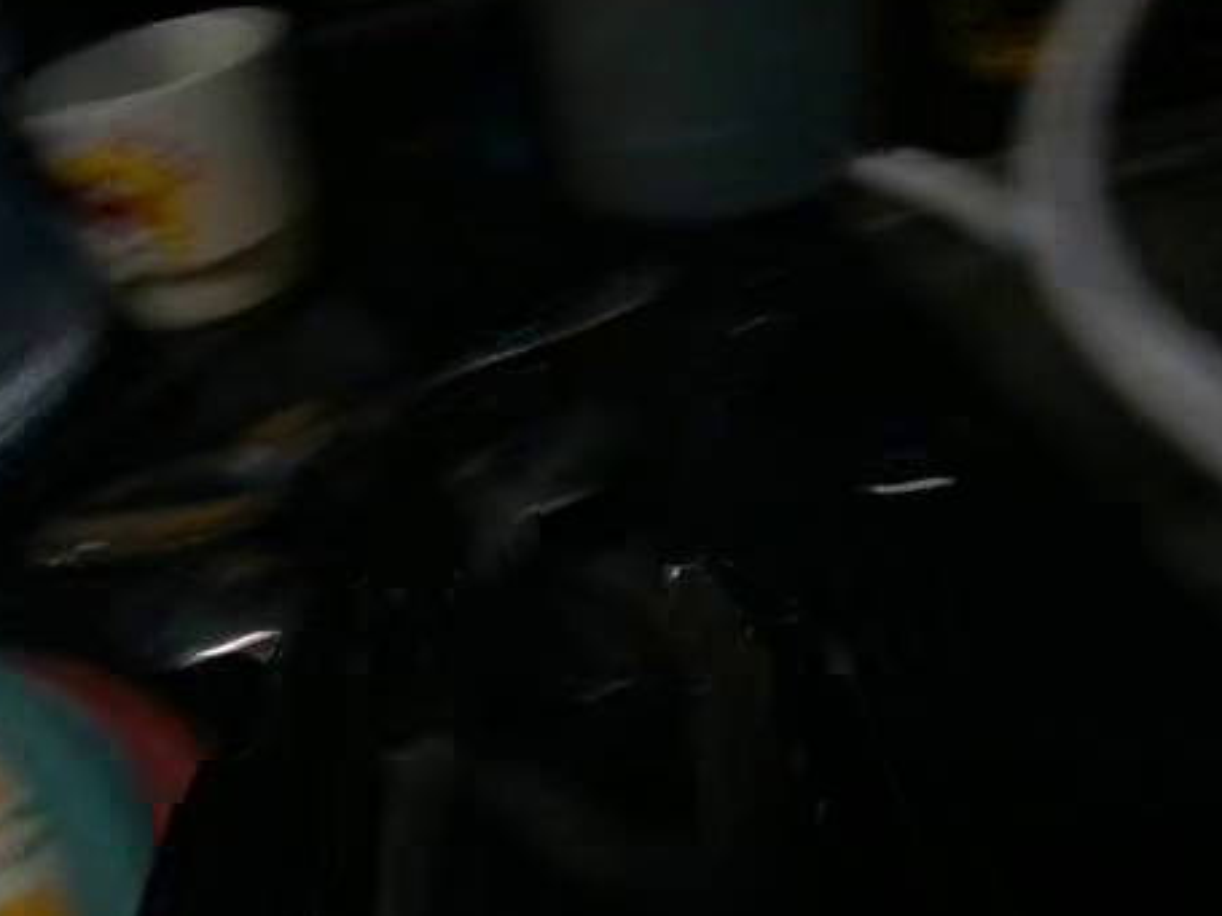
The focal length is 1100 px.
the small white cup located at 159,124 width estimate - 7.2 centimetres
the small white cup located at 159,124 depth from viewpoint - 31.4 centimetres
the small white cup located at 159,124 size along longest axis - 10.2 centimetres
